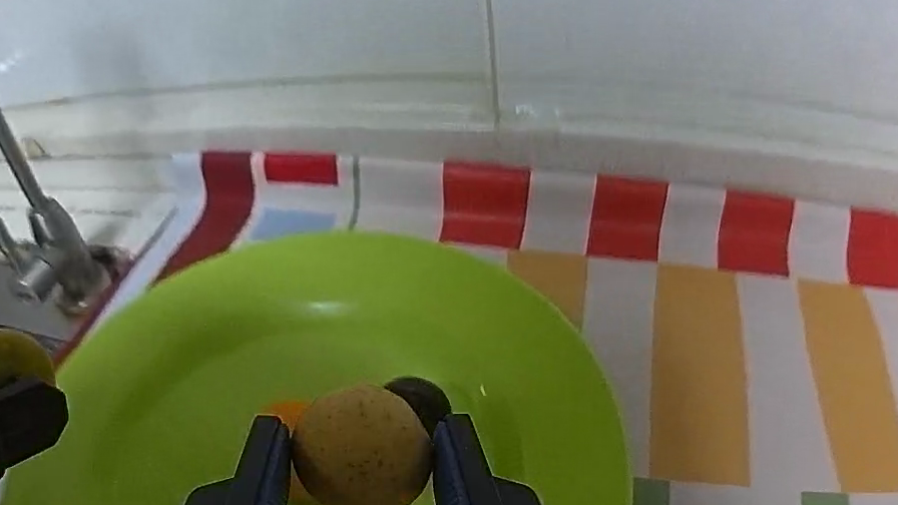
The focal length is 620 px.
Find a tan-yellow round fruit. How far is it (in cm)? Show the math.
Location: (360, 448)
Edge pixels: (301, 482), (421, 423)
Apparent size = √((421 - 301)² + (482 - 423)²) = 134 px
True size ≈ 2.6 cm
Depth = focal length × true size / apparent size = 620 × 2.6 / 134 = 12.0 cm
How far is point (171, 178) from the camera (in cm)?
35.3
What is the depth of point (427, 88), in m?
0.289
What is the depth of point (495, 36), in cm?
26.1
